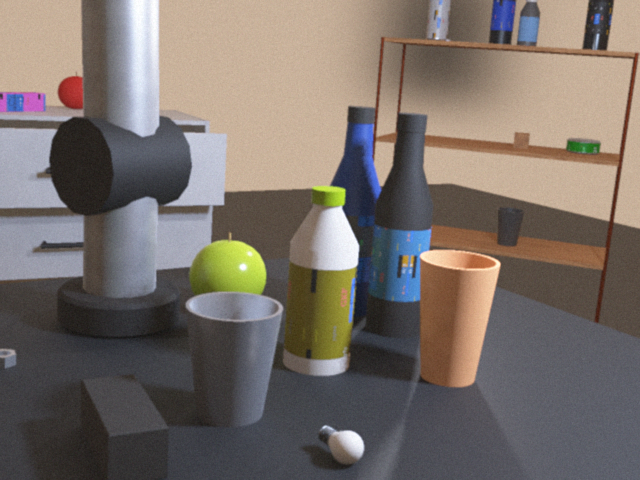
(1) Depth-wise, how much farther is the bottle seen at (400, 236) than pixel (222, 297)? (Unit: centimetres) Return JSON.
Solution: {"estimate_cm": 16.9}
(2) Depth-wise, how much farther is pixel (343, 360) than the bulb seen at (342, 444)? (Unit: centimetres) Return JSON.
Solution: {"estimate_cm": 17.8}
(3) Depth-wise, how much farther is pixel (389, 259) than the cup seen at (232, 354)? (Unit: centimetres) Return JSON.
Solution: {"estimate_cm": 23.5}
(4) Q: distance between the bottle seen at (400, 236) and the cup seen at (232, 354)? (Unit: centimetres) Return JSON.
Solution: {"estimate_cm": 28.5}
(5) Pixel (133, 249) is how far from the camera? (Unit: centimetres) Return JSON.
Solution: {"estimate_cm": 80.9}
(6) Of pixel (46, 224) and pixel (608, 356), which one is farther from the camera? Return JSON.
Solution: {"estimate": "pixel (46, 224)"}
